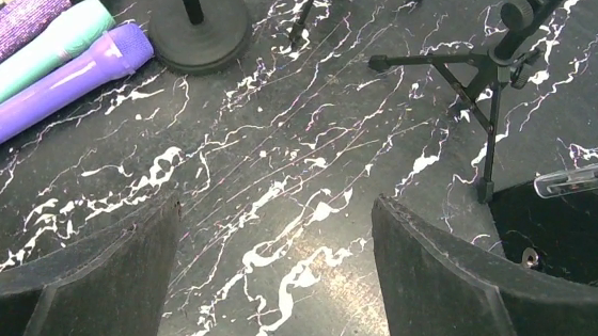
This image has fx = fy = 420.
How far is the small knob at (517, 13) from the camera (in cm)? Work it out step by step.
Real size ≈ 1.9 cm
Endpoints: (517, 2), (517, 30)
Size in the image = 30 - 2 = 28 px
Depth = focal length × real size / size in the image = 420 × 1.9 / 28 = 28.5 cm
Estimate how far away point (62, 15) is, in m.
0.439
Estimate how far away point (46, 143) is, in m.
0.426
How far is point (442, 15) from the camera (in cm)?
46.7
